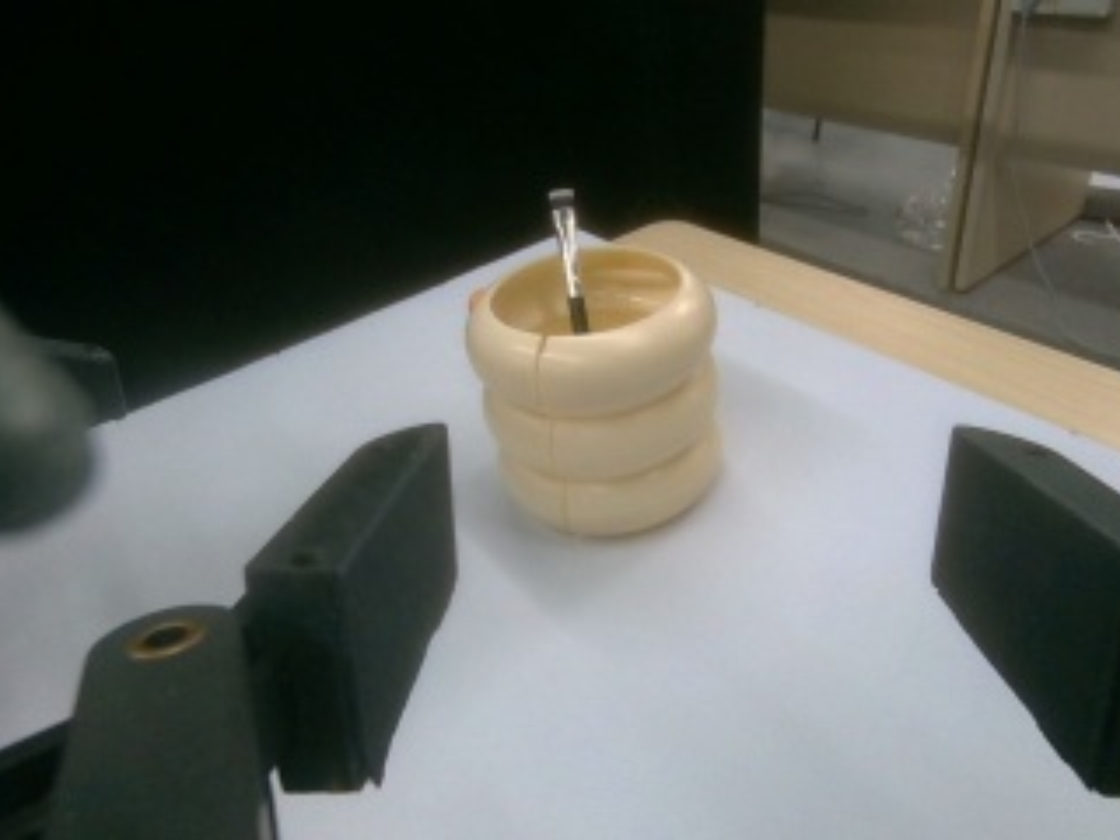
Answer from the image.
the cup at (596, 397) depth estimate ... 28.6cm
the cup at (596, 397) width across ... 9.5cm
